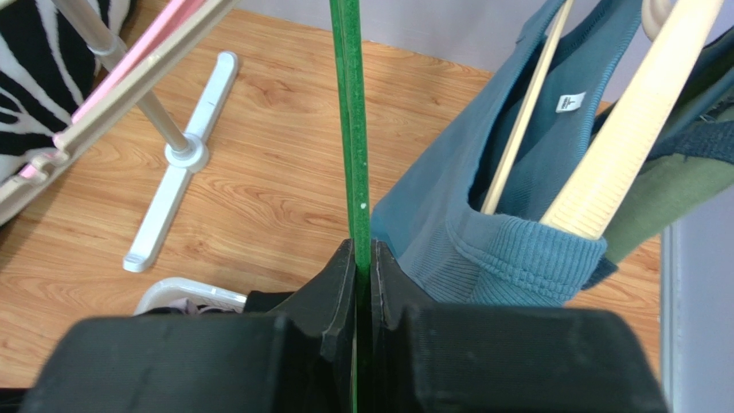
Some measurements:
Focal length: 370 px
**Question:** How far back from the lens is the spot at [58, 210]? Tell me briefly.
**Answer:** Maybe 54.4 cm.

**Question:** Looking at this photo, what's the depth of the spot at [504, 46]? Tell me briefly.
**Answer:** The depth is 60.4 cm.

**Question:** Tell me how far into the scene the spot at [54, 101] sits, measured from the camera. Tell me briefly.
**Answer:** 51.1 cm.

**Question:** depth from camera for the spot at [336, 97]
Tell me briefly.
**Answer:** I'd estimate 62.8 cm.

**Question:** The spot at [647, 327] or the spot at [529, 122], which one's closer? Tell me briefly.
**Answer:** The spot at [529, 122] is in front.

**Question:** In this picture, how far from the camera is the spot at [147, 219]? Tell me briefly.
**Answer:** Close to 52.8 cm.

